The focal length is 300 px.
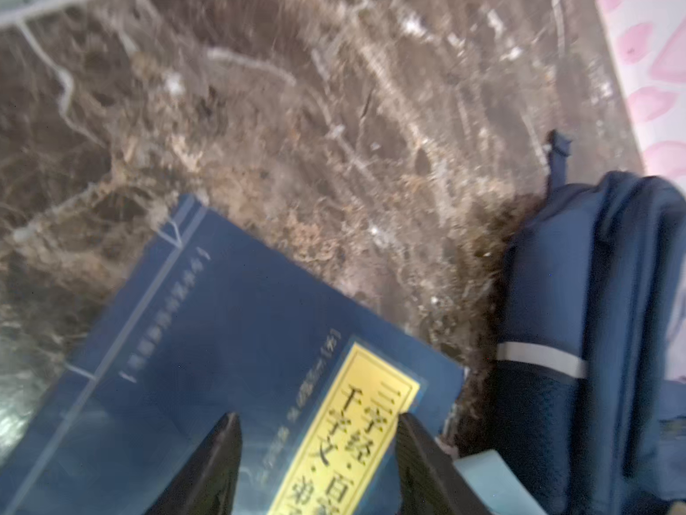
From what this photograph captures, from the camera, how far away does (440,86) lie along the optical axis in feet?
0.651

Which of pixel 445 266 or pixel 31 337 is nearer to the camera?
pixel 31 337

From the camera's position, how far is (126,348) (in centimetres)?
10.0

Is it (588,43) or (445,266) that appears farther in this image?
(588,43)

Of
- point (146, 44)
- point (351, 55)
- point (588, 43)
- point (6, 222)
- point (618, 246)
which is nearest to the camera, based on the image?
point (6, 222)

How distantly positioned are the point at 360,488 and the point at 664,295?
0.633 feet

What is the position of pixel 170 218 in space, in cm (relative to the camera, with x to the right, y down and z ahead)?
(-6.8, -1.4, 11.1)

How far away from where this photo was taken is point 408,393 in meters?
0.137

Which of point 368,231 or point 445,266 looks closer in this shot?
point 368,231

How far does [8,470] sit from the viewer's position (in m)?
0.084

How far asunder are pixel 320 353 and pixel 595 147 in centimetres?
34.9

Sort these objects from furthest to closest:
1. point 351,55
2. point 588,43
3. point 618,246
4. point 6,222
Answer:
point 588,43, point 618,246, point 351,55, point 6,222

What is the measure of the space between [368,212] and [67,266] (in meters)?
0.132

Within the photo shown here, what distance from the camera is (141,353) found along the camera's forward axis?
10.2 cm

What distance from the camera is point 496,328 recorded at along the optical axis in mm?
220

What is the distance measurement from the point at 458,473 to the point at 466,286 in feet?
0.484

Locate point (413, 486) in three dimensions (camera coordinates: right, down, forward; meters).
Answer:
(0.019, 0.059, 0.083)

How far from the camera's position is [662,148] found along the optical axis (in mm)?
410

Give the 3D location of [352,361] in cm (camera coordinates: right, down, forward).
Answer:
(0.4, 4.3, 13.1)

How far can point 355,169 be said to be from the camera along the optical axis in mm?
161

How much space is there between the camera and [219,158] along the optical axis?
123 mm

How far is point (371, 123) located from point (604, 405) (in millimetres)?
187

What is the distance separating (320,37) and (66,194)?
0.435ft
